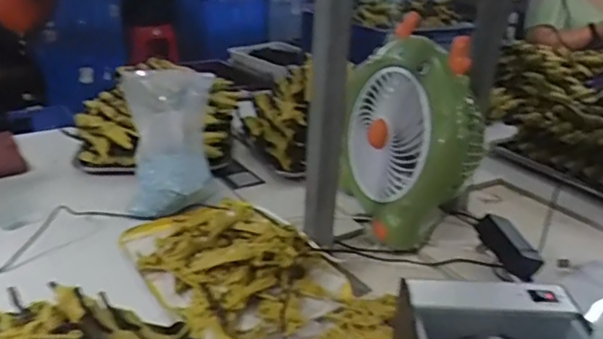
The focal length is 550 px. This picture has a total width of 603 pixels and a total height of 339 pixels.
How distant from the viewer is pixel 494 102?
118.4cm

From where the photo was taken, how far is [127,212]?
0.779 metres

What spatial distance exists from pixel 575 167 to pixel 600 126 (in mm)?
81

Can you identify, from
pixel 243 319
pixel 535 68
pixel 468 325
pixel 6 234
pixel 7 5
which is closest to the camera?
pixel 468 325

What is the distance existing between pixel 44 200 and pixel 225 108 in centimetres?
36.1

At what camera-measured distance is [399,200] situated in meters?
0.715

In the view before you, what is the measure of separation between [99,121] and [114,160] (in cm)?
6.2

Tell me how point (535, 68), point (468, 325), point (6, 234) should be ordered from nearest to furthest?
point (468, 325) → point (6, 234) → point (535, 68)

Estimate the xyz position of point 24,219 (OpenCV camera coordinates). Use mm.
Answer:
(-372, 67, 744)

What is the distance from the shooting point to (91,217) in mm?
760

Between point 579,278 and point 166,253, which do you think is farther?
point 579,278

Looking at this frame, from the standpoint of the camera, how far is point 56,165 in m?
0.893

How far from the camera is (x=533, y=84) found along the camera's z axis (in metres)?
1.198

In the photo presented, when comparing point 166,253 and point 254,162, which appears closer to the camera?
point 166,253

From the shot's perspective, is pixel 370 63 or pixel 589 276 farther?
pixel 370 63

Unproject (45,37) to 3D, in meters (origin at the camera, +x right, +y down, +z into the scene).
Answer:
(-1.168, -0.604, 2.525)

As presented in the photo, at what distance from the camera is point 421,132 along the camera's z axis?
69.3cm

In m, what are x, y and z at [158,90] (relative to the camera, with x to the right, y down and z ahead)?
(-0.176, -0.098, 0.683)

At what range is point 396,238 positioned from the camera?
0.739 meters

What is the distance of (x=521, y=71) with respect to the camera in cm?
124.2

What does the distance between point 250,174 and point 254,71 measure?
5.721ft

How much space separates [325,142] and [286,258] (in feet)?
0.456

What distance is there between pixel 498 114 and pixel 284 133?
1.763 ft
